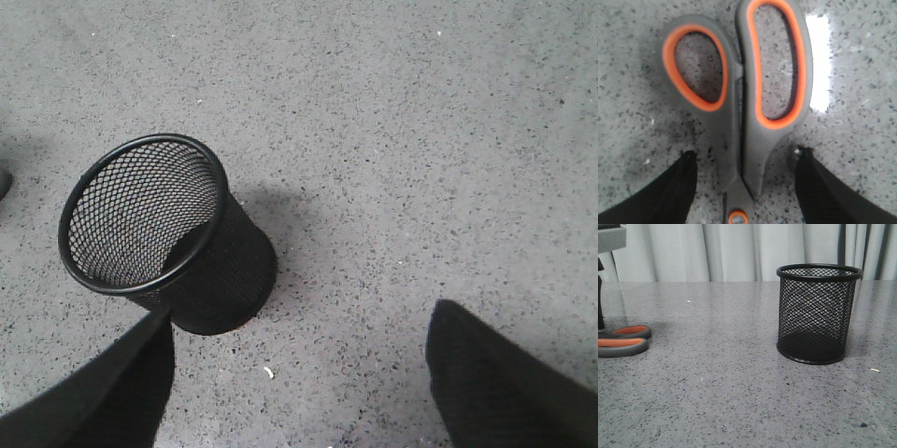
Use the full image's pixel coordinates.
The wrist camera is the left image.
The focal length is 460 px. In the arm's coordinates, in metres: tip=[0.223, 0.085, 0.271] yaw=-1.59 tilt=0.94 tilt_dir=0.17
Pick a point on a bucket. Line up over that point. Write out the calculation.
Bucket: at (225, 271)
Spot straight below the gripper: (380, 421)
Offset right in the picture ≈ -0.062 m
Offset up in the picture ≈ 0.066 m
Picture right, in the arm's axes = (cos(yaw), sin(yaw)) = (cos(-1.59), sin(-1.59)) = (-0.019, -1.000)
Picture up, in the arm's axes = (-sin(yaw), cos(yaw)) = (1.000, -0.019)
Move = offset right × picture right + offset up × picture up = -0.062 × (-0.019, -1.000) + 0.066 × (1.000, -0.019) = (0.067, 0.061) m
Target = tip + move = (0.223, 0.085) + (0.067, 0.061) = (0.290, 0.146) m
Length of the move = √(0.067² + 0.061²) = 0.091 m
Lined up before moving (within 0.02 m)? 0.091 ≥ 0.02, so no
